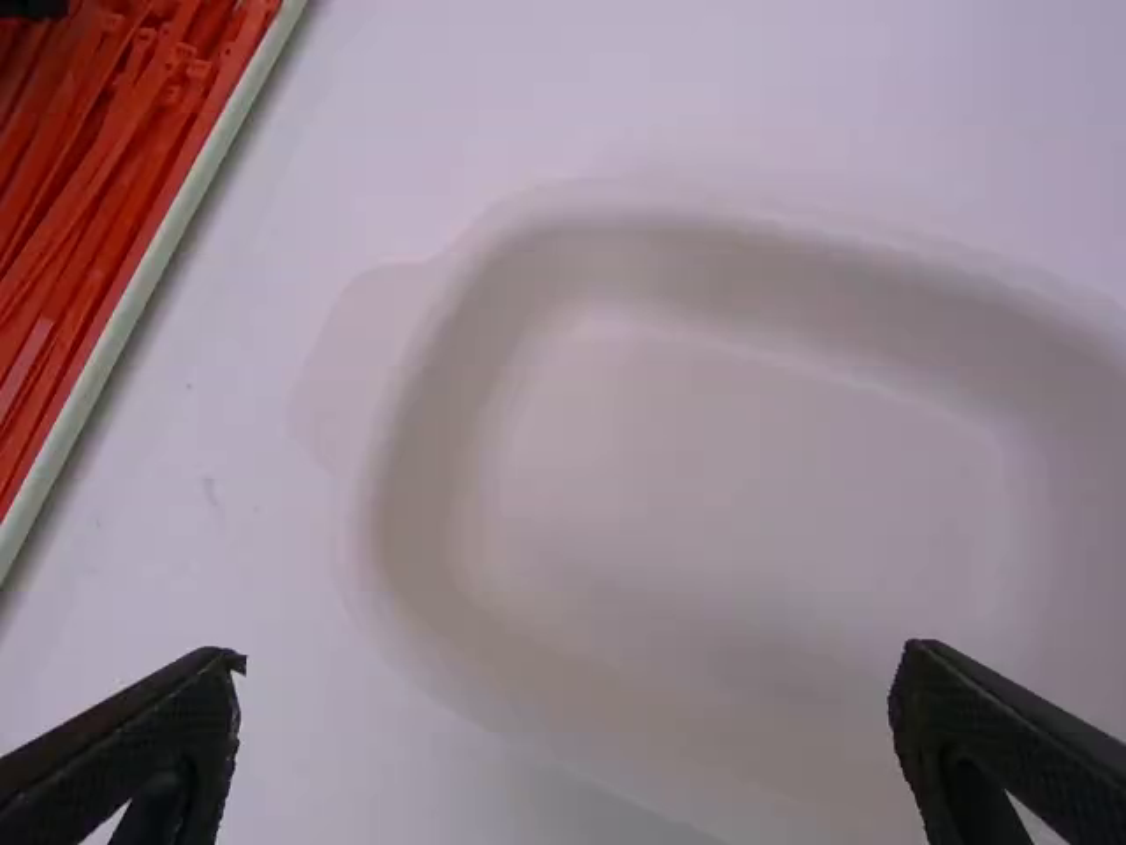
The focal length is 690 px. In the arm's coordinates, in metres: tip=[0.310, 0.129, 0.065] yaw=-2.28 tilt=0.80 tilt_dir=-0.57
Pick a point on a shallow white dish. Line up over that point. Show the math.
Shallow white dish: pixel (701, 453)
Going straight down, the gripper lands at: (625, 679)
Offset right in the picture: about 0.025 m
Offset up in the picture: about 0.062 m
Picture right, in the arm's axes = (cos(yaw), sin(yaw)) = (cos(-2.28), sin(-2.28)) = (-0.651, -0.759)
Picture up, in the arm's axes = (-sin(yaw), cos(yaw)) = (0.759, -0.651)
Move = offset right * picture right + offset up * picture up = 0.025 * (-0.651, -0.759) + 0.062 * (0.759, -0.651) = (0.031, -0.059) m
Target = tip + move = (0.310, 0.129) + (0.031, -0.059) = (0.341, 0.070) m
Length of the move = sqrt(0.031^2 + (-0.059)^2) = 0.067 m
Lined up before the move (within 0.02 m)? 0.067 >= 0.02, so no
